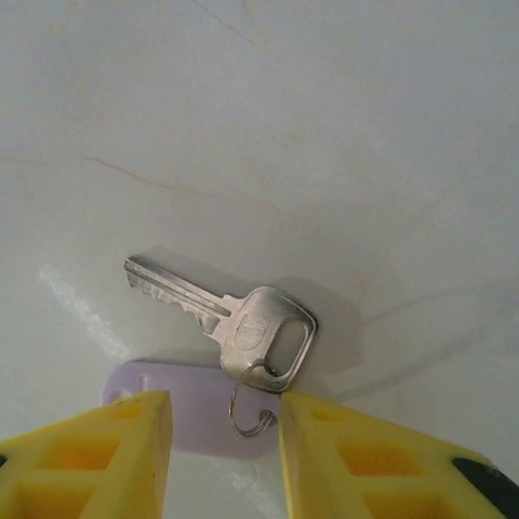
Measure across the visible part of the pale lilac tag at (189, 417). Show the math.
Actual size ≈ 2.4 cm
Opposite edges: (185, 451), (196, 364)
Size in pixels = √((196 - 185)² + (451 - 364)²) = 88 px
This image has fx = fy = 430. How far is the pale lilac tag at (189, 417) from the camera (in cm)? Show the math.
Depth = focal length × actual size / size in pixels = 430 × 2.4 / 88 = 11.7 cm
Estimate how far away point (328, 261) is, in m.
0.104
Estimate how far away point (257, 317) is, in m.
0.108
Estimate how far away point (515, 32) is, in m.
0.093
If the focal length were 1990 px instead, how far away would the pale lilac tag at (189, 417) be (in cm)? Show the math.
Depth = focal length × actual size / size in pixels = 1990 × 2.4 / 88 = 54.3 cm
